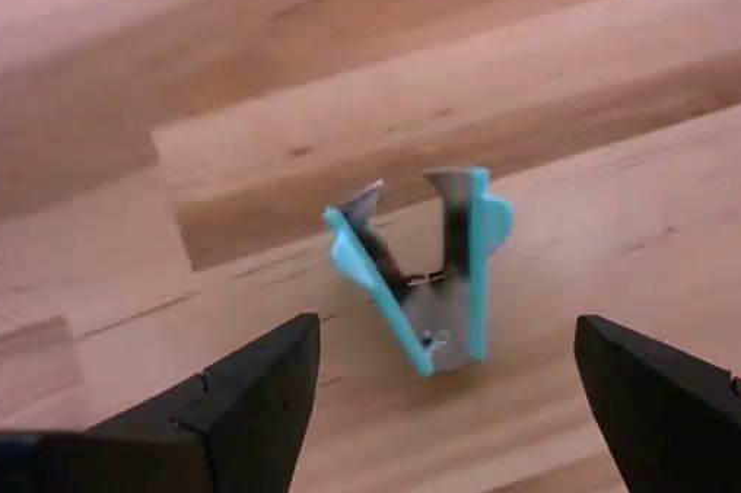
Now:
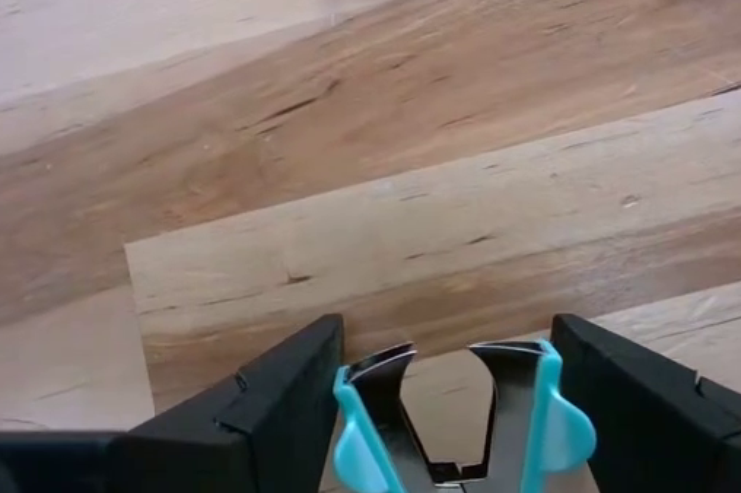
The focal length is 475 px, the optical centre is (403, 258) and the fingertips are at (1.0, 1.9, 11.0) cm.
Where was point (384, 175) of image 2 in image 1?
[364, 66]
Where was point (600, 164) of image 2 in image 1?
[533, 50]
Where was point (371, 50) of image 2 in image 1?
out of view
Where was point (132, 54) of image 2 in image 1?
out of view
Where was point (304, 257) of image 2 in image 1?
[302, 135]
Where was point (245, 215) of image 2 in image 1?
[253, 102]
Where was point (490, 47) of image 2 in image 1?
out of view
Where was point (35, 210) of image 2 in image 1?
[69, 107]
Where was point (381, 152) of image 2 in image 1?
[362, 46]
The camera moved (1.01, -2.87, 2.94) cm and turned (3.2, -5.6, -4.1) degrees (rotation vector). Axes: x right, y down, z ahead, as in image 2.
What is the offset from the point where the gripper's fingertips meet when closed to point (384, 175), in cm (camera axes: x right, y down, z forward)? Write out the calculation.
Match in image 1: (364, 66)
Lens distortion: small
With the camera's turn undone = (364, 66) rotated by (-3.2, 5.6, 4.1) degrees = (423, 96)
Disparity in y = 96 - 175 = -79 px
Pixels from centre = 96 - 258 = -162 px
Depth = (focal length * move down - pixels from centre * move ahead) / disparity = (475 * (-2.87) - (-162) * 2.94) / (-79) = (-1363.25 - (-476.28)) / (-79) = -886.97 / (-79) = 11.2 cm
Right of the camera = (x - centre x) * depth / focal length = (384 - 403) * 11.2 / 475 = -0.4 cm
Down from the camera = (y - centre y) * depth / focal length = (175 - 258) * 11.2 / 475 = -2.0 cm
Offset = (right, down, depth) - fingertips = (-0.4, -2.0, 11.2) - (1.0, 1.9, 11.0) = (-1.4, -3.9, 0.2) cm
Between the fingers? no
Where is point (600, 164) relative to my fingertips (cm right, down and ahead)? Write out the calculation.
Match in image 1: (533, 50)
Lens distortion: small
With the camera's turn undone = (533, 50) rotated by (-3.2, 5.6, 4.1) degrees = (595, 86)
Disparity in y = 86 - 164 = -78 px
Pixels from centre = 86 - 258 = -172 px
Depth = (focal length * move down - pixels from centre * move ahead) / disparity = (475 * (-2.87) - (-172) * 2.94) / (-78) = (-1363.25 - (-505.68)) / (-78) = -857.57 / (-78) = 11.0 cm
Right of the camera = (x - centre x) * depth / focal length = (600 - 403) * 11.0 / 475 = 4.6 cm
Down from the camera = (y - centre y) * depth / focal length = (164 - 258) * 11.0 / 475 = -2.2 cm
Offset = (right, down, depth) - fingertips = (4.6, -2.2, 11.0) - (1.0, 1.9, 11.0) = (3.6, -4.1, 0.0) cm
Between the fingers? no
